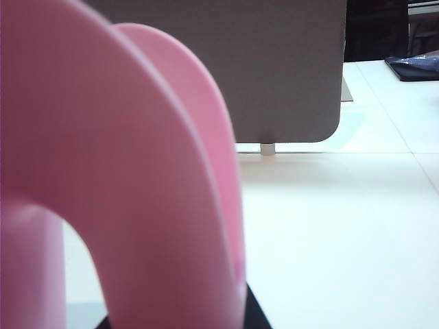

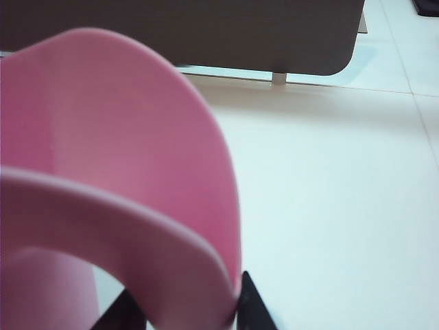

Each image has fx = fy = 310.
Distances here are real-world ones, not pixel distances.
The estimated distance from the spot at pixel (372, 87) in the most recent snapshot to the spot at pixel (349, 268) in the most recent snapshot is 34 cm.
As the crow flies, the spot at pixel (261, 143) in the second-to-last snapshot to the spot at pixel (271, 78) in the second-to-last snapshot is 10 cm.
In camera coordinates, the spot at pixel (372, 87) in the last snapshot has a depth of 50 cm.
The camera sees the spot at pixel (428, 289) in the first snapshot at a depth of 24 cm.
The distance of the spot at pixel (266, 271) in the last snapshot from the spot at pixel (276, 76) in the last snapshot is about 35 cm.
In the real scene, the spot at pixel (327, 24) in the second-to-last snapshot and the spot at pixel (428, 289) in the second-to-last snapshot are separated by 30 cm, point to point.
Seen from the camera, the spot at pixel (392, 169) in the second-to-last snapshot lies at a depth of 41 cm.
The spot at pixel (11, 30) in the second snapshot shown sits 58 cm from the camera.
